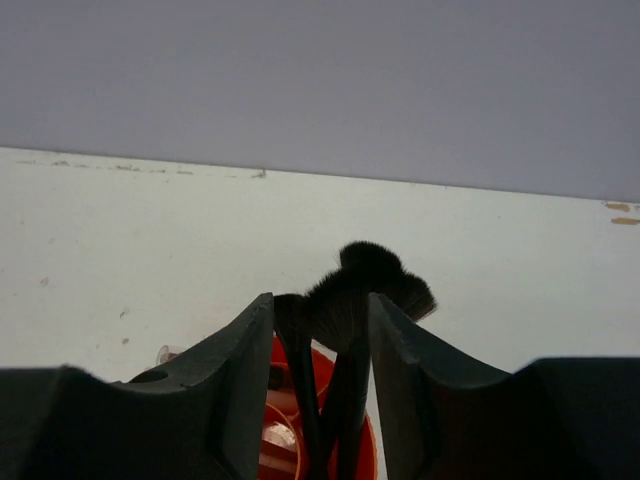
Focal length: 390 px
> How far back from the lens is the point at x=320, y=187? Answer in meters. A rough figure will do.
About 0.43m.
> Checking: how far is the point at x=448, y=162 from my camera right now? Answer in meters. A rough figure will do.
About 0.41m.
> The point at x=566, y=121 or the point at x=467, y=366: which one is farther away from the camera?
The point at x=566, y=121.
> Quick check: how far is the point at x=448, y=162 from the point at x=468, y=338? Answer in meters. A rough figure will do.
About 0.18m.
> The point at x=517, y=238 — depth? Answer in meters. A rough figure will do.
About 0.40m.
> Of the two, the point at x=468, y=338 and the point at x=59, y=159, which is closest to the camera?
The point at x=468, y=338.
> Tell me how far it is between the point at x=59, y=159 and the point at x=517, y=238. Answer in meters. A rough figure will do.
About 0.51m.
